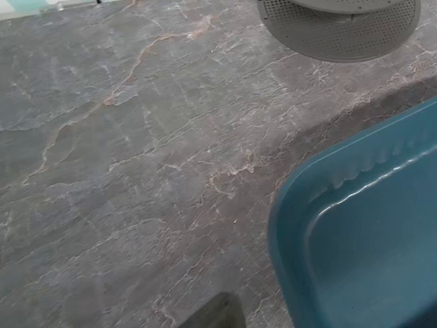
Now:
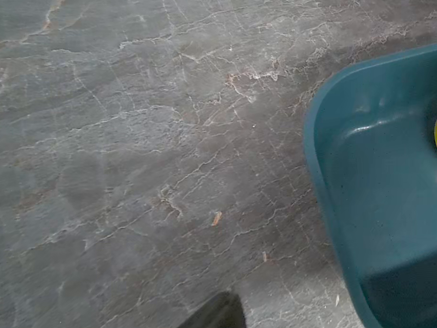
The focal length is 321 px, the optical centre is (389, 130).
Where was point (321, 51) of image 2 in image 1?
[292, 135]
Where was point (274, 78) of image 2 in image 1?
[250, 170]
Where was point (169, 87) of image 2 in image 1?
[155, 199]
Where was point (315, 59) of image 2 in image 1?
[287, 144]
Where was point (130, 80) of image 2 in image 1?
[120, 200]
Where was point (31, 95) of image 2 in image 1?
[33, 232]
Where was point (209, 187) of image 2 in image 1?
[198, 290]
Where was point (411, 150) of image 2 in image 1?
[385, 216]
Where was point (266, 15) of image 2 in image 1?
[239, 111]
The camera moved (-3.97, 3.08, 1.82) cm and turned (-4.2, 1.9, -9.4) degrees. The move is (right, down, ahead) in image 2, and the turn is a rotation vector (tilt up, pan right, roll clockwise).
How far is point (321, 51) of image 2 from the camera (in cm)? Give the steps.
Same point in image 1: (292, 135)
Lens distortion: small, but non-square pixels can throw off triangulation
Estimated depth ~ 27.9 cm
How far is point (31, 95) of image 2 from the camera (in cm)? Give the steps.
Same point in image 1: (33, 232)
Lens distortion: small, but non-square pixels can throw off triangulation
Estimated depth ~ 21.3 cm
